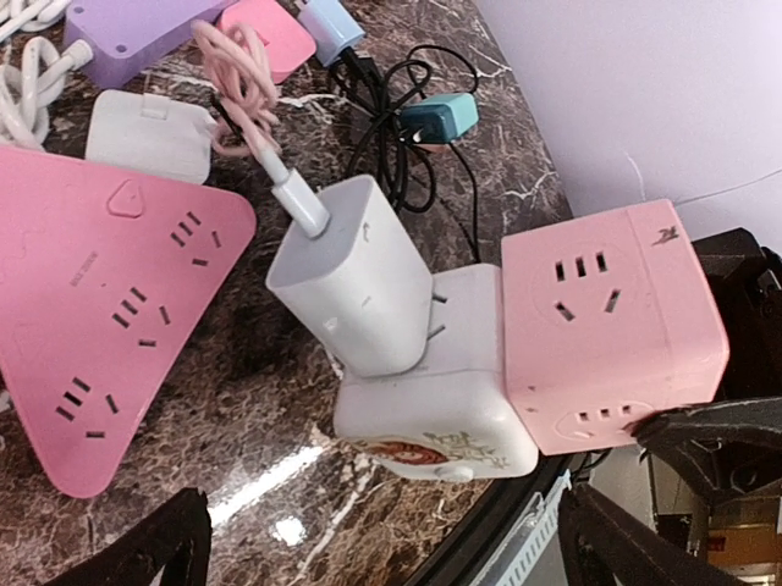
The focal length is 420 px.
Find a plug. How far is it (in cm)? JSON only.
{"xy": [361, 281], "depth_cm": 9.8}
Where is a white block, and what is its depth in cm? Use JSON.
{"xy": [428, 409], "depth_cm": 10.9}
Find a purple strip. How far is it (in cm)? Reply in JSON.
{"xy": [136, 25], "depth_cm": 15.9}
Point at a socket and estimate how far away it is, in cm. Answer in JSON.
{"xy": [611, 322], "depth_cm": 9.6}
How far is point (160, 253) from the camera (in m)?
0.154
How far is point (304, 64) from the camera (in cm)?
27.5
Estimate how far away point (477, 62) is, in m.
0.476
